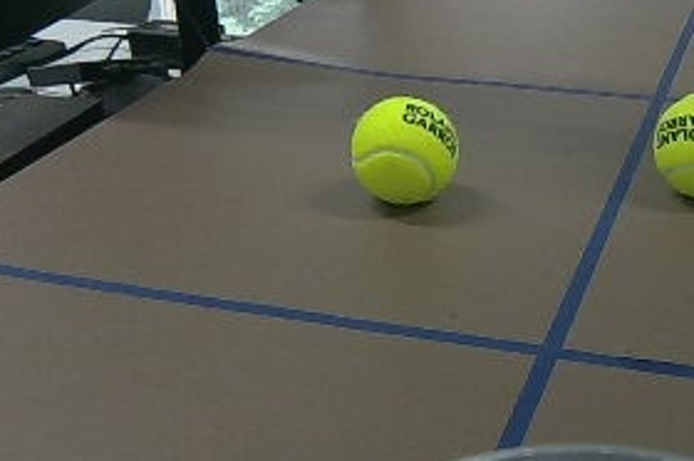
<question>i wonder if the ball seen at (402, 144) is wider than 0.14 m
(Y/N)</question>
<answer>N</answer>
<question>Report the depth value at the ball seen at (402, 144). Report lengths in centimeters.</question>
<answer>Approximately 70.8 cm.</answer>
